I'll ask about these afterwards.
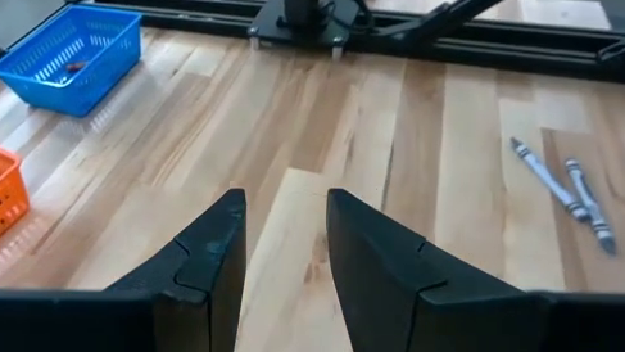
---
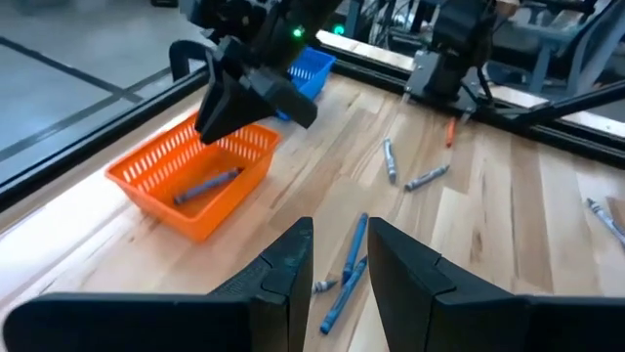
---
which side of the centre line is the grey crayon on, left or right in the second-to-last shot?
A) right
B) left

A

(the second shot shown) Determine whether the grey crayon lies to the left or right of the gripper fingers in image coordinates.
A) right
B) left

A

